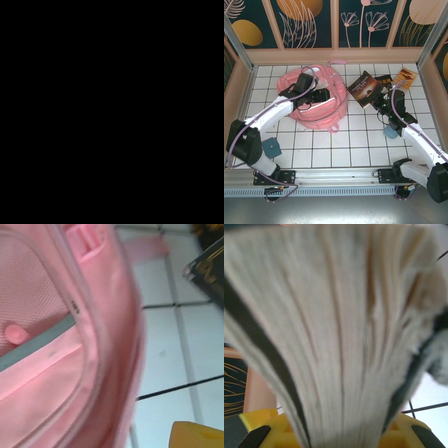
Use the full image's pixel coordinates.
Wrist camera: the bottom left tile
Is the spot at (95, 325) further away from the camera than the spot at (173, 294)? no
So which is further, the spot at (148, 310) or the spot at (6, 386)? the spot at (148, 310)
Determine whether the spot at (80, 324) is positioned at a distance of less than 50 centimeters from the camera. yes
